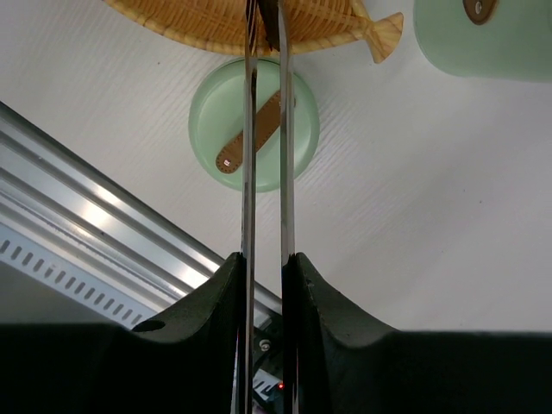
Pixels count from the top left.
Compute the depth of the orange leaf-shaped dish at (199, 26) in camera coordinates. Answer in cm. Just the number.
23.5
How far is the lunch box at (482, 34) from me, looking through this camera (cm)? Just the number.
19.5
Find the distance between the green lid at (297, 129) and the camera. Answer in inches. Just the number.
10.6
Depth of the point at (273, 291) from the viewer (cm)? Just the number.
36.2
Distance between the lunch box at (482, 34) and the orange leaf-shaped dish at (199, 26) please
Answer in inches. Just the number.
7.1
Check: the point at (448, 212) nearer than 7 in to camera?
No
